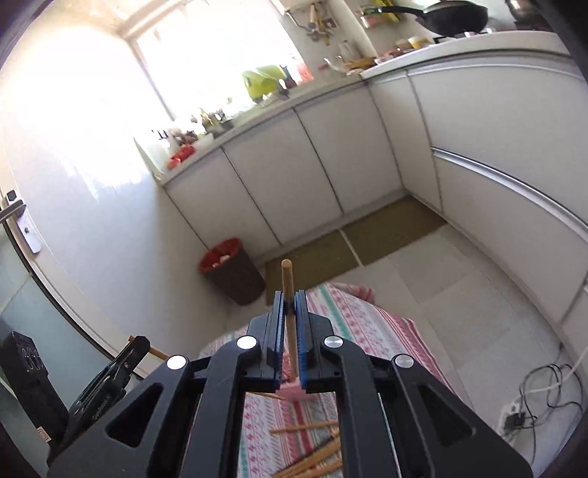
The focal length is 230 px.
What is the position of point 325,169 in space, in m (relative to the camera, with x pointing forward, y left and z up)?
(1.112, -0.181, 0.376)

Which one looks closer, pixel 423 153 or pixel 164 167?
pixel 423 153

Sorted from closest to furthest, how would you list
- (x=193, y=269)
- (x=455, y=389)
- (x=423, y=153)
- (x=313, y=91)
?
1. (x=455, y=389)
2. (x=423, y=153)
3. (x=313, y=91)
4. (x=193, y=269)

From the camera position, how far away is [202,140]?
46.55 inches

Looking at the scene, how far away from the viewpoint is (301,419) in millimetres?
358

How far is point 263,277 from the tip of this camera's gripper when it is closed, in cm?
119.0

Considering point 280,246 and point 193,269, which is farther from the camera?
point 280,246

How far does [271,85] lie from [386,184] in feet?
2.993

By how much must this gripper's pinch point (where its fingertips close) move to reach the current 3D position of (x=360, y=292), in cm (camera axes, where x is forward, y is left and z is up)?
(50.2, -20.3, -10.9)

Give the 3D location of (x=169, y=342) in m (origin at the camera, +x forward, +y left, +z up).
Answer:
(0.703, 0.450, -0.371)

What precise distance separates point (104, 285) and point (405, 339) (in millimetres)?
846

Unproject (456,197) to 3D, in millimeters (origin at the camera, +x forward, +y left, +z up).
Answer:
(693, -644, 176)

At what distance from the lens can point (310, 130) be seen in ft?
3.289

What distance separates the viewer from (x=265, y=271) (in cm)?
133.6

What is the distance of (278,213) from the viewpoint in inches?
47.90

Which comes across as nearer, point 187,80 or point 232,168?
point 232,168

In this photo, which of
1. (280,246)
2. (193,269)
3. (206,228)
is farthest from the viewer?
(280,246)

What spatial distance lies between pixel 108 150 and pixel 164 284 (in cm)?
66.7

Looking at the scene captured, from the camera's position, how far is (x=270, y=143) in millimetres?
1024

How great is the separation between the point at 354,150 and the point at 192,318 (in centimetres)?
112.3

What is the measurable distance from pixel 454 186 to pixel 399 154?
17.06 inches

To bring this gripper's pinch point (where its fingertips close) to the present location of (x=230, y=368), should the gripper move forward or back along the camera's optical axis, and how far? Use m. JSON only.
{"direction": "back", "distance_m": 0.066}

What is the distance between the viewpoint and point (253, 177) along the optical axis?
110.3 centimetres

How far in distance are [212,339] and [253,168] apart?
0.857 metres

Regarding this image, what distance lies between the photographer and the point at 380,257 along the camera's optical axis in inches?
38.81

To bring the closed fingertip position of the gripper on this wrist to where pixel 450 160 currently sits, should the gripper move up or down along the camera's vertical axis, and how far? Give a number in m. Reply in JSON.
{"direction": "up", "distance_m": 0.330}

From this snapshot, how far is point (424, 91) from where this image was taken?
1.770 feet
